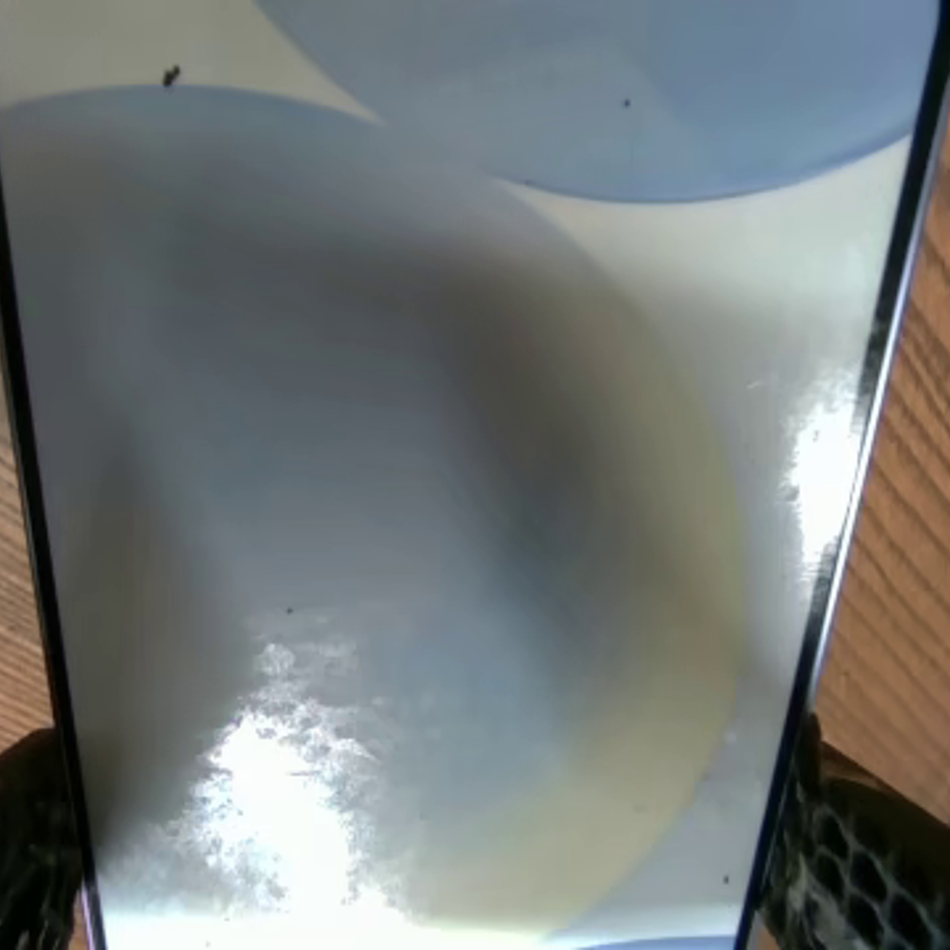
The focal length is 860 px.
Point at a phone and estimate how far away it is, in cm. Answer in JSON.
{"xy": [449, 259], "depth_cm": 7.1}
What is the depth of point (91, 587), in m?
0.081
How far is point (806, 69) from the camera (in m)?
0.066
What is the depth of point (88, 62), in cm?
6.4
